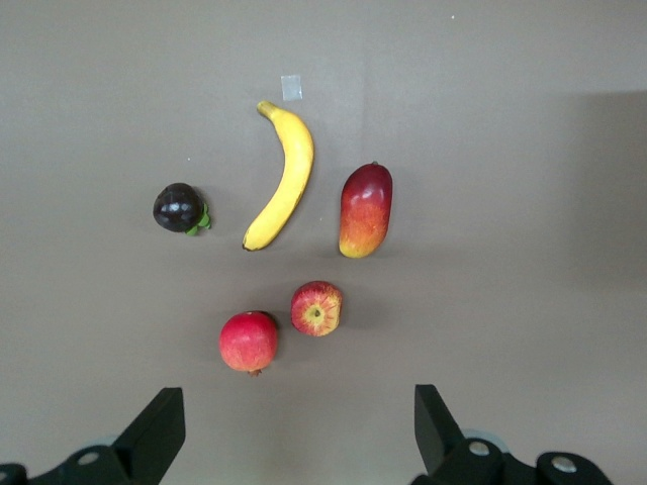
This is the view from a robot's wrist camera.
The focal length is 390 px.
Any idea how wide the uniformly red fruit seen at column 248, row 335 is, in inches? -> 3.0 inches.
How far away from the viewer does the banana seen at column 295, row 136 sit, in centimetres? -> 48.1 centimetres.
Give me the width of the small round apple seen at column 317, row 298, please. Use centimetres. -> 6.3 centimetres.
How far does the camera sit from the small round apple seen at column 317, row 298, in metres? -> 0.498 metres.
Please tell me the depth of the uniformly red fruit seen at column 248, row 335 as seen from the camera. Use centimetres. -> 50.2 centimetres.
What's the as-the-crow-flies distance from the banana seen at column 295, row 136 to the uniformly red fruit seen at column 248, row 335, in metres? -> 0.258 metres.
